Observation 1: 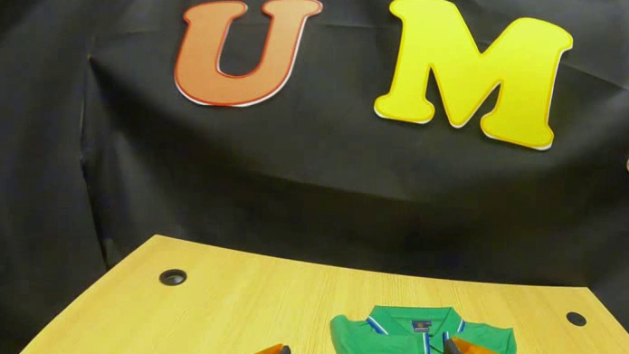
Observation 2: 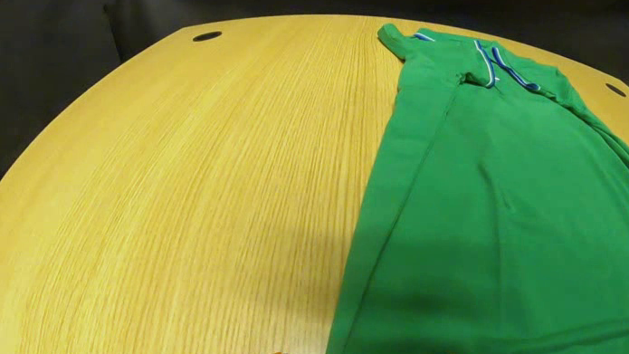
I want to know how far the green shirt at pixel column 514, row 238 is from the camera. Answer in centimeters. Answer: 13.8 centimetres.
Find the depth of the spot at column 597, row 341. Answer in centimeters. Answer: 7.6 centimetres.
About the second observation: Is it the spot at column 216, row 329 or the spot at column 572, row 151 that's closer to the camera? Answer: The spot at column 216, row 329.
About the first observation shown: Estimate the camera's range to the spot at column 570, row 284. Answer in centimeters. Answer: 45.9 centimetres.
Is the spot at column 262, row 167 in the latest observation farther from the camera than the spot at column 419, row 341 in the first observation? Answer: No.
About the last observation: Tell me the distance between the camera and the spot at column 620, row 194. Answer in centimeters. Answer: 14.2 centimetres.
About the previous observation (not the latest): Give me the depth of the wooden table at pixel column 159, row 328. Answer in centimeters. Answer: 33.0 centimetres.
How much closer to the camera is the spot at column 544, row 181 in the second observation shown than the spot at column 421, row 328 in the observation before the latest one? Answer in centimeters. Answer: 18.5 centimetres.
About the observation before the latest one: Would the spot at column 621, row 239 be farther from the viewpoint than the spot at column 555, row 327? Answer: Yes.
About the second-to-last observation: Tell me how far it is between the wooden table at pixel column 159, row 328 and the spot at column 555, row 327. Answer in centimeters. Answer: 68.3 centimetres.
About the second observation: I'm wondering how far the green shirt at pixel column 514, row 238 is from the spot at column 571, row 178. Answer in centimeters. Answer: 9.8 centimetres.
